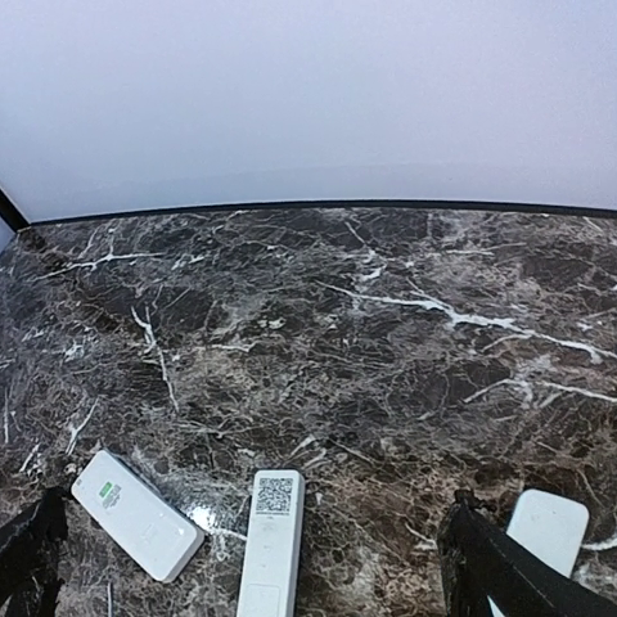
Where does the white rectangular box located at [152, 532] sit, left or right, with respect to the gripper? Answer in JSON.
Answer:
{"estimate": "left"}
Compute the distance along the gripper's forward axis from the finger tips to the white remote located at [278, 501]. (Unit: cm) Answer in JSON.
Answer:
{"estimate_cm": 14.6}
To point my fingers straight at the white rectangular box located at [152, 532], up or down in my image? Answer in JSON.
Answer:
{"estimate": "down"}
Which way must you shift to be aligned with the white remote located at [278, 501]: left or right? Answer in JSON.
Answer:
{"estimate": "right"}
